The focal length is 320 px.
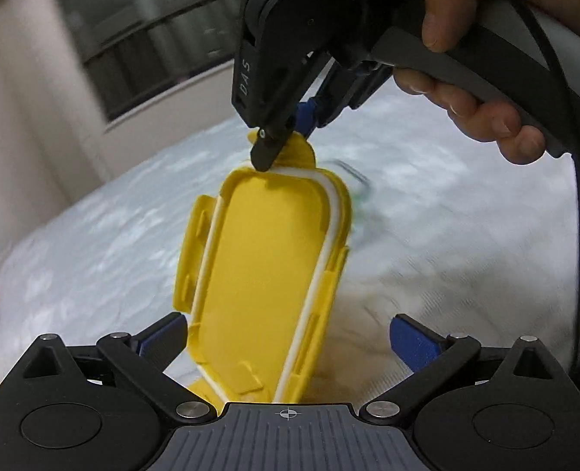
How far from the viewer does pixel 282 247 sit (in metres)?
0.193

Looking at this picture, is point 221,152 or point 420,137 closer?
point 420,137

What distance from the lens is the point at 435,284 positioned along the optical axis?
25.5 centimetres

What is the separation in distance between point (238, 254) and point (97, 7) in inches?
98.80

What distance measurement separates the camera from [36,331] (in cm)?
44.7

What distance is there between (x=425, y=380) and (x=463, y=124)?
109 mm

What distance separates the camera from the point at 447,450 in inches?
1.76

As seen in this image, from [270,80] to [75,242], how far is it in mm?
894

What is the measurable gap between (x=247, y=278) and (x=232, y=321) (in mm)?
32

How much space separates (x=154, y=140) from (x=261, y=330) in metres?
2.209

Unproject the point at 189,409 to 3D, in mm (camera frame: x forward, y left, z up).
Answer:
(61, 22, -38)

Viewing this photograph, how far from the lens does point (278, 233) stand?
0.198m

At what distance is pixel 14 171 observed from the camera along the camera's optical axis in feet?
4.598

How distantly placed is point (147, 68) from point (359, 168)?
2.111 meters

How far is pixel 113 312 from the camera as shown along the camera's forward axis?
0.409 metres

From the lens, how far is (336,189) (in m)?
0.166

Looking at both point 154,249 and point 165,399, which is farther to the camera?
point 154,249

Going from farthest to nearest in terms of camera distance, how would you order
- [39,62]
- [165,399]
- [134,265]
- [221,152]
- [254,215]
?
1. [39,62]
2. [221,152]
3. [134,265]
4. [254,215]
5. [165,399]

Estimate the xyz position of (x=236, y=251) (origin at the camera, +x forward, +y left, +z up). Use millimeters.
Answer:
(228, 38, -11)

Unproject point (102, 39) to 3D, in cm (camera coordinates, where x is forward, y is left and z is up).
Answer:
(169.6, 133.3, 140.4)

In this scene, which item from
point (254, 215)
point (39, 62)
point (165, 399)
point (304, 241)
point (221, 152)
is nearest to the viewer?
point (165, 399)

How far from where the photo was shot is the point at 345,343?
9.53 inches

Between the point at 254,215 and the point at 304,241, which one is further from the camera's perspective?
the point at 254,215
